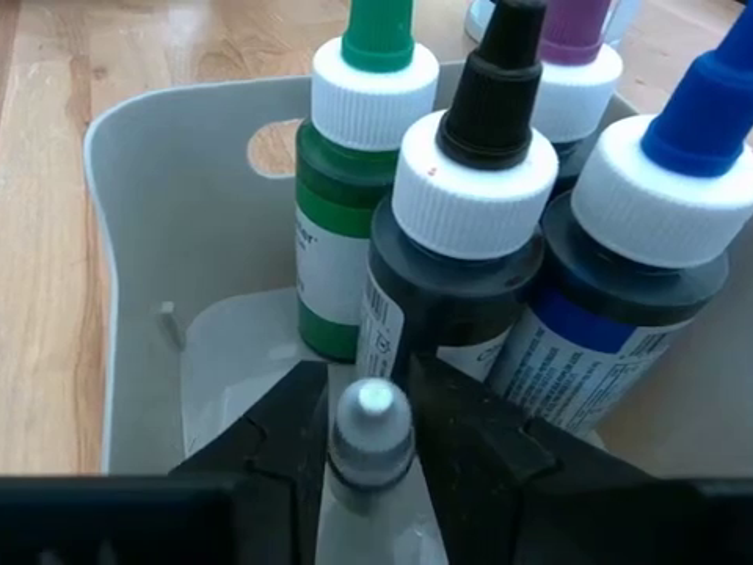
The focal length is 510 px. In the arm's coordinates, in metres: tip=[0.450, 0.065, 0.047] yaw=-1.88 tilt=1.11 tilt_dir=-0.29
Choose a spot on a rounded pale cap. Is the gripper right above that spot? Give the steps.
Rounded pale cap: pixel (366, 411)
Going straight down, the gripper lands at: (362, 473)
Offset right in the picture ≈ -0.002 m
Offset up in the picture ≈ -0.016 m, after correcting for the viewing angle (in raw pixels, the point is above the landing spot)
Picture right, in the arm's axes = (cos(yaw), sin(yaw)) = (cos(-1.88), sin(-1.88)) = (-0.304, -0.953)
Picture up, in the arm's axes = (-sin(yaw), cos(yaw)) = (0.953, -0.304)
Move = offset right × picture right + offset up × picture up = -0.002 × (-0.304, -0.953) + (-0.016) × (0.953, -0.304) = (-0.015, 0.007) m
New position = tip + move = (0.450, 0.065) + (-0.015, 0.007) = (0.435, 0.072) m
Distance to move = √((-0.015)² + 0.007²) = 0.017 m
Lined up (within 0.02 m)? 0.017 < 0.02, so yes
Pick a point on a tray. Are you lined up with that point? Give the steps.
Tray: pixel (132, 222)
Going straight down, the gripper lands at: (362, 473)
Offset right in the picture ≈ -0.064 m
Offset up in the picture ≈ 0.048 m
Picture right, in the arm's axes = (cos(yaw), sin(yaw)) = (cos(-1.88), sin(-1.88)) = (-0.304, -0.953)
Picture up, in the arm's axes = (-sin(yaw), cos(yaw)) = (0.953, -0.304)
Move = offset right × picture right + offset up × picture up = -0.064 × (-0.304, -0.953) + 0.048 × (0.953, -0.304) = (0.065, 0.046) m
New position = tip + move = (0.450, 0.065) + (0.065, 0.046) = (0.515, 0.111) m
Distance to move = √(0.065² + 0.046²) = 0.080 m
Lined up (within 0.02 m)? 0.080 ≥ 0.02, so no
